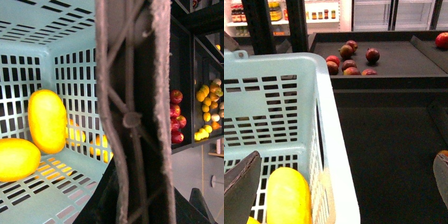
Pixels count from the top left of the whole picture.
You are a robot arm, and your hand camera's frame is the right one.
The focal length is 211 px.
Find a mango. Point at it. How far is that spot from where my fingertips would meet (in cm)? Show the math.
Where the fingertips would meet: pixel (346, 160), depth ≈ 10.0 cm
Mango: pixel (289, 202), depth ≈ 26.2 cm
Forward = object depth - fingertip depth = 26.2 - 10.0 = 16.2 cm
Right of the fingertips ≈ -5.9 cm
Down from the fingertips ≈ 9.0 cm
Total distance = √(forward² + right² + down²) = √(16.2² + (-5.9)² + 9.0²) = 19.4 cm
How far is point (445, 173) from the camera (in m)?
0.091
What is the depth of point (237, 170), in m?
0.082
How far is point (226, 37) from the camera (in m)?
0.271
